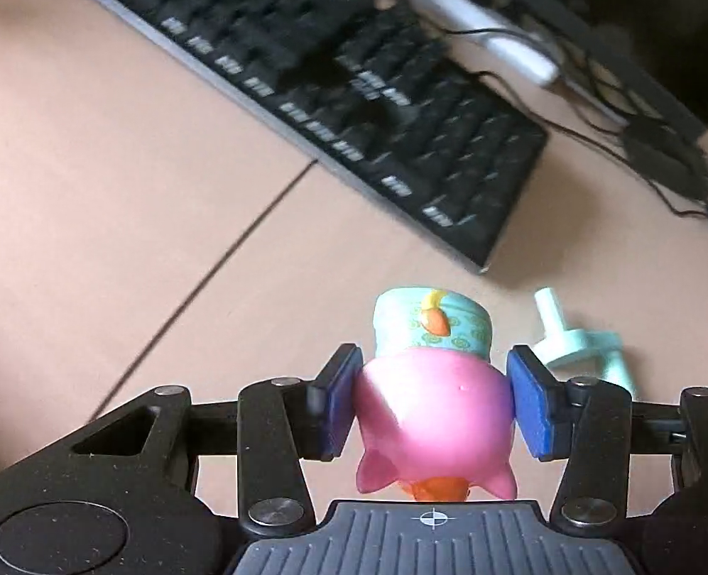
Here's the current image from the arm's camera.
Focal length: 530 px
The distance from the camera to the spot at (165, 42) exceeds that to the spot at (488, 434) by 16 cm.
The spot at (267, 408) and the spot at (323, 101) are 23 cm apart.
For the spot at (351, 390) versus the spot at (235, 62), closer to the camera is the spot at (351, 390).
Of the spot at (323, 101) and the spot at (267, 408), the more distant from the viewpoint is the spot at (323, 101).
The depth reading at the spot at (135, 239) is 23 cm.
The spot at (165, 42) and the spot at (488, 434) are 28 cm apart.
